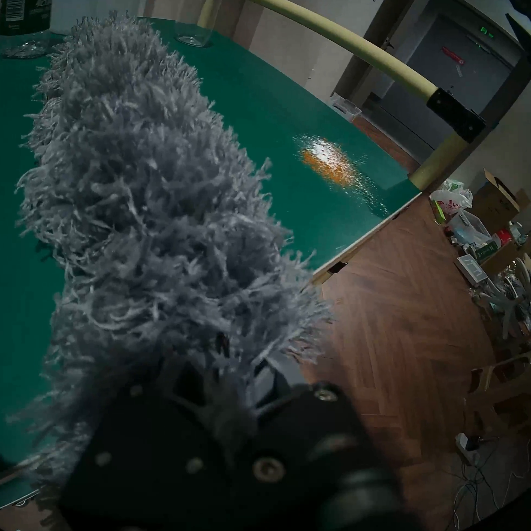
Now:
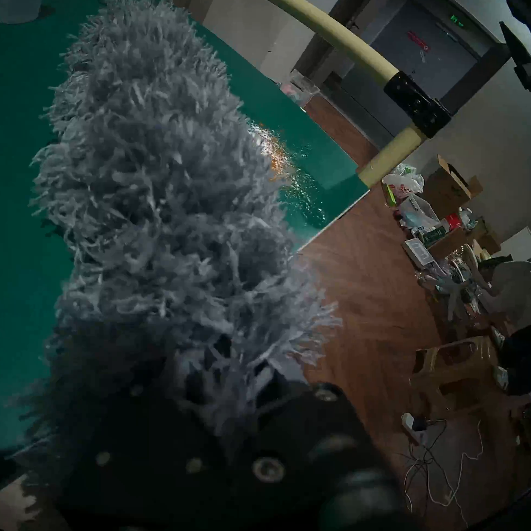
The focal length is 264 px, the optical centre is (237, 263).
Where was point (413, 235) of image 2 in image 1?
[465, 251]
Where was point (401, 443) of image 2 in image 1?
[454, 463]
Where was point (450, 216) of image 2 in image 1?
[501, 231]
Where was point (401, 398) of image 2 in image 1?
[456, 418]
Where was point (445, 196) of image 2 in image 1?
[494, 210]
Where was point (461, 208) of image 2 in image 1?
[511, 223]
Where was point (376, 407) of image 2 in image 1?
[430, 427]
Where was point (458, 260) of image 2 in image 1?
[511, 276]
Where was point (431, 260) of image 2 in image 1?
[484, 276]
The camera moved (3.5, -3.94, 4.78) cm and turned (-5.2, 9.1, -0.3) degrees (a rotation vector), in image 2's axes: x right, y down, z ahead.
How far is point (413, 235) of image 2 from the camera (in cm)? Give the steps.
In image 1: (465, 251)
Lens distortion: too large to triangulate
Depth ≈ 236.8 cm
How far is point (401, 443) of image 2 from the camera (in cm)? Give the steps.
In image 1: (454, 463)
Lens distortion: too large to triangulate
Depth ≈ 113.0 cm
